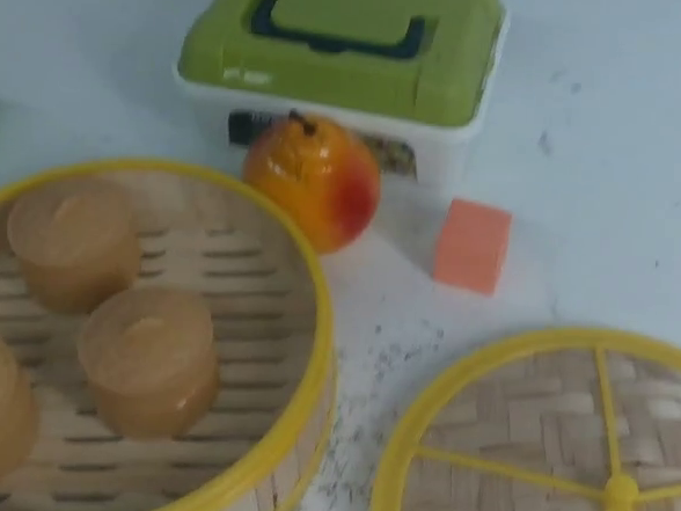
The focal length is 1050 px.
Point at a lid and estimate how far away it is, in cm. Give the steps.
Location: (344, 31)
Edge pixels: (210, 5), (492, 56)
Size in the image = √((492 - 210)² + (56 - 5)²) = 287 px
Actual size ≈ 17.8 cm
Depth = focal length · actual size / size in the image = 1050 · 17.8 / 287 = 65.1 cm
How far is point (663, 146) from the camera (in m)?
0.696
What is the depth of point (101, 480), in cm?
49.1
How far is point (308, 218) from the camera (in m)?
0.584
